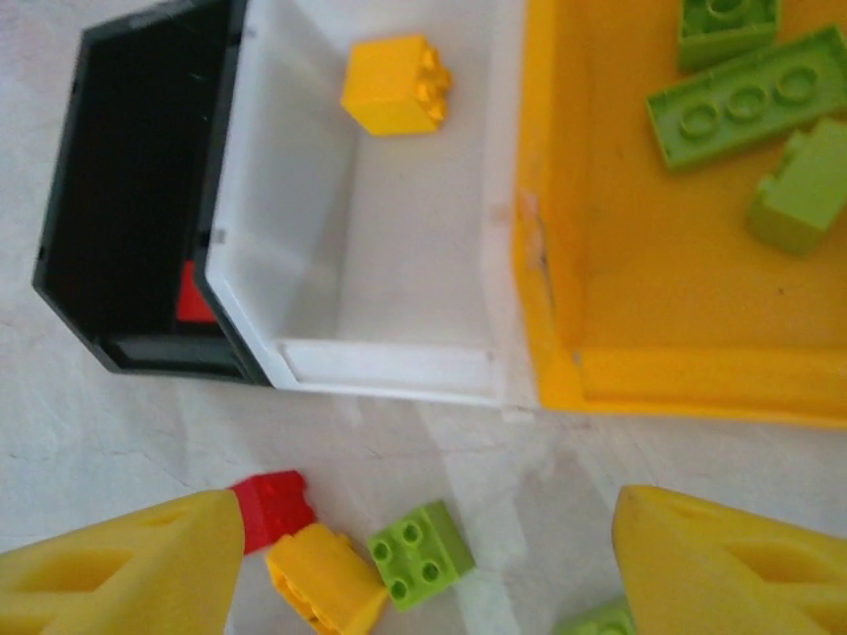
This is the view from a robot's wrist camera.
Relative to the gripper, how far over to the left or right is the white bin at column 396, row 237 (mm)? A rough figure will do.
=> 13 mm left
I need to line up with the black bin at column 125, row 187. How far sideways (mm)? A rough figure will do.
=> 165 mm left
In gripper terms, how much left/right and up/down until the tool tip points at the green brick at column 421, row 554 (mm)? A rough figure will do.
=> 0 mm left / 104 mm down
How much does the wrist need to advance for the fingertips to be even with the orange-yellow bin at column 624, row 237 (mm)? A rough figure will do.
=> 132 mm
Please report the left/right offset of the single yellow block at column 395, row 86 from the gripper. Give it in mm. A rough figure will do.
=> 13 mm left
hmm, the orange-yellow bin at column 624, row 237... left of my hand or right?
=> right
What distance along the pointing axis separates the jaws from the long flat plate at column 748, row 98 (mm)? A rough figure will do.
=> 137 mm
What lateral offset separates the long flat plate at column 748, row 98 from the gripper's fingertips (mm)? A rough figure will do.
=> 119 mm right
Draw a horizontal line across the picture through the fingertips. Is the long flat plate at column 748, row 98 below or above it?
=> above
